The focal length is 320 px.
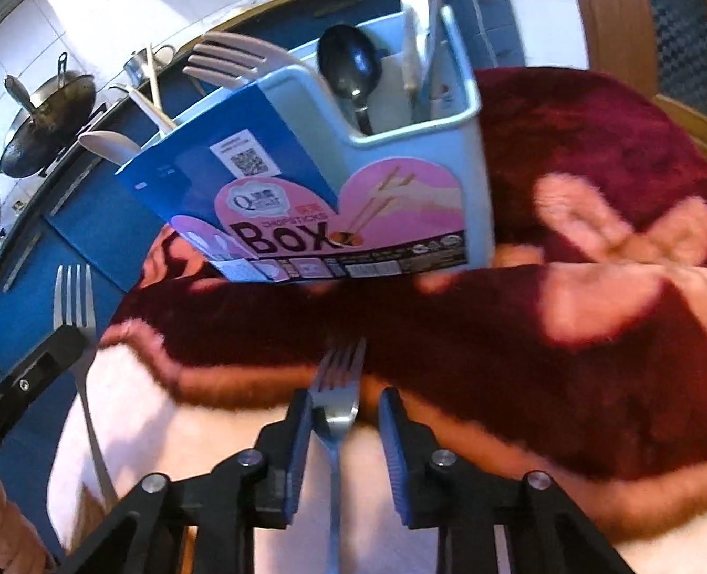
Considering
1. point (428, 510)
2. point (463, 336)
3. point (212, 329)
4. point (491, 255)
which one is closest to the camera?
point (428, 510)

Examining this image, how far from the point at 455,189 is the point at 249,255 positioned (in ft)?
0.384

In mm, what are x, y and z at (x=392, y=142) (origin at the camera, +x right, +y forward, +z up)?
(14, 105, 51)

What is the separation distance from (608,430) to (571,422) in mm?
17

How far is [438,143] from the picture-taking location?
104 mm

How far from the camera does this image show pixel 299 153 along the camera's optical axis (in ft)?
0.350

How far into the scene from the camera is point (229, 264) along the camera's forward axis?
198 millimetres

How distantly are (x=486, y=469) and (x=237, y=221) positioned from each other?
0.492ft

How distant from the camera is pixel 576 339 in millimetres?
106

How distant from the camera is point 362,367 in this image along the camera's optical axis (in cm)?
13.5

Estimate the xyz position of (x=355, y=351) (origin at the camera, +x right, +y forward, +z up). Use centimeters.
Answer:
(0.1, 14.4, -2.9)

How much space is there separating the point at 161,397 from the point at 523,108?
365mm

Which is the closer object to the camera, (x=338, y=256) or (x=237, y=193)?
(x=237, y=193)

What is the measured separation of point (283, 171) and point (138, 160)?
77 millimetres

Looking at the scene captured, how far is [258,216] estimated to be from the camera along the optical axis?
0.141 m

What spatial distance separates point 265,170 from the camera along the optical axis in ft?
0.382

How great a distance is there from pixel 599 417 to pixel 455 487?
0.227ft

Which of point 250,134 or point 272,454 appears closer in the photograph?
point 272,454

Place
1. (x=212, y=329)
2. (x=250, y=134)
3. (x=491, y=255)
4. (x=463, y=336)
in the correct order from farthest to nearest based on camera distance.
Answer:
1. (x=212, y=329)
2. (x=491, y=255)
3. (x=463, y=336)
4. (x=250, y=134)

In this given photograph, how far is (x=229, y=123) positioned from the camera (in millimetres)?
97

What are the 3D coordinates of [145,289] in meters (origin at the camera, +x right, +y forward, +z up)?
(-0.212, 0.281, 0.002)

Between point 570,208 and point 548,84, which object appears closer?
point 570,208

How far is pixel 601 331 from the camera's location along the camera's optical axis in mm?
102
